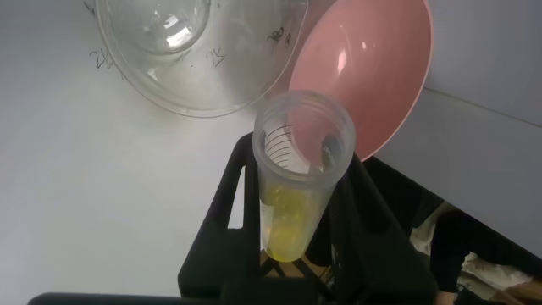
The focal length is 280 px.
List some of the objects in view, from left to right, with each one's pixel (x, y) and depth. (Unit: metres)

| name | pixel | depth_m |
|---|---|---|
| clear glass bowl | [188, 58] | 0.206 |
| pink bowl | [373, 57] | 0.265 |

